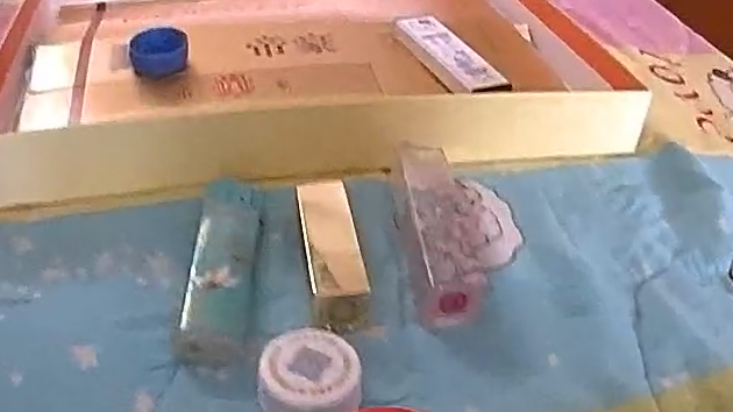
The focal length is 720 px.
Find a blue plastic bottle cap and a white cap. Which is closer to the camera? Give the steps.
Blue plastic bottle cap: at (159, 51), depth ≈ 34.0 cm
White cap: at (308, 371), depth ≈ 19.8 cm
Comparison: 19.8 < 34.0
Answer: white cap
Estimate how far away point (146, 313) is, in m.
0.22
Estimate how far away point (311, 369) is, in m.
0.20
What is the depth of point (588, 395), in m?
0.21
